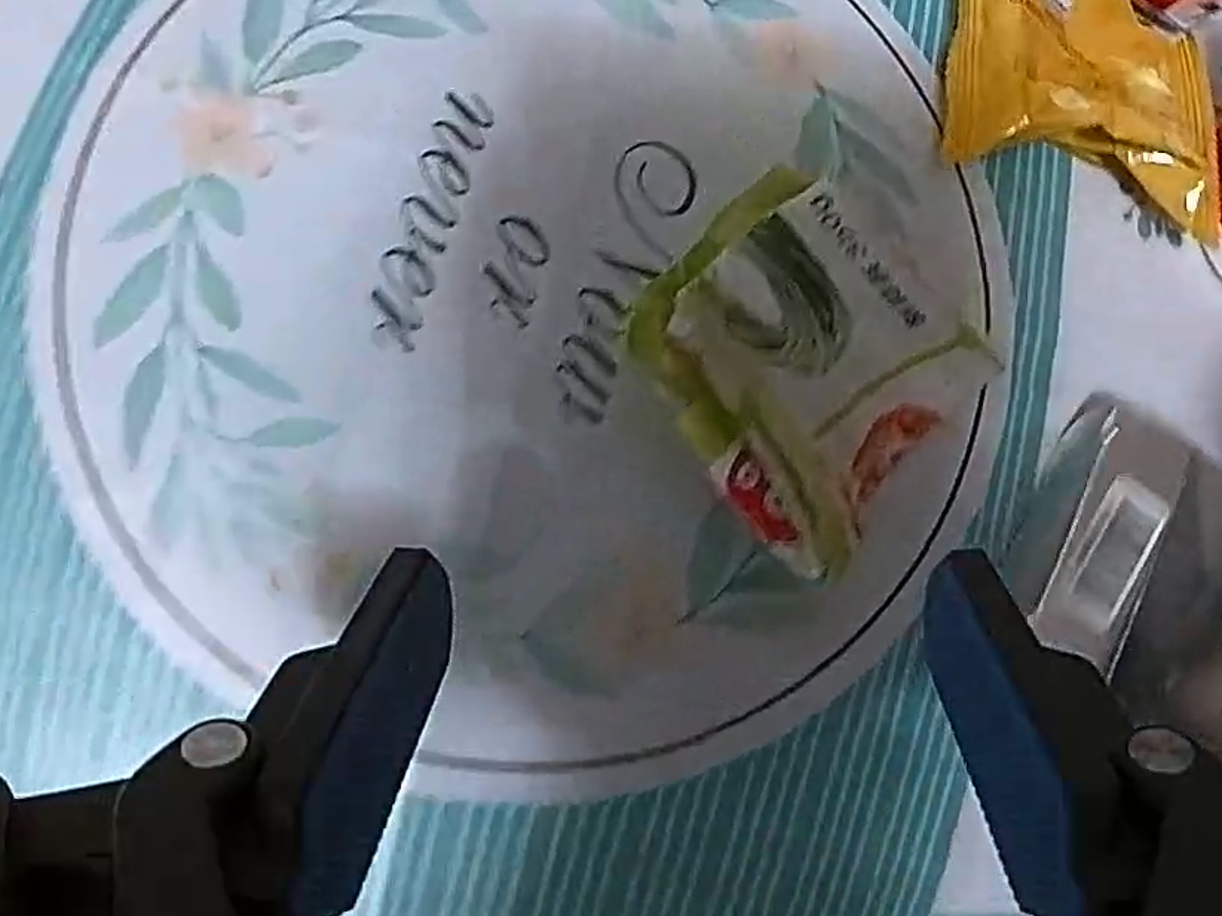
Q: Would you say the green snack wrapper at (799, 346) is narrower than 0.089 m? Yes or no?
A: Yes
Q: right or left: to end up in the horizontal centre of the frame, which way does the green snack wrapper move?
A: left
